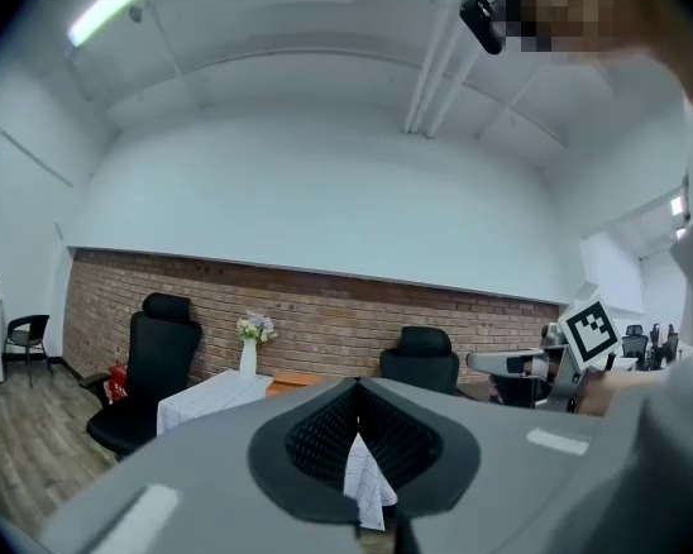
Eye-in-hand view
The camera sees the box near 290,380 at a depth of 0.883 m.
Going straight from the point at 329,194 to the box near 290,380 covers 1.125 m.
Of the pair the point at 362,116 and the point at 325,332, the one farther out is the point at 362,116.
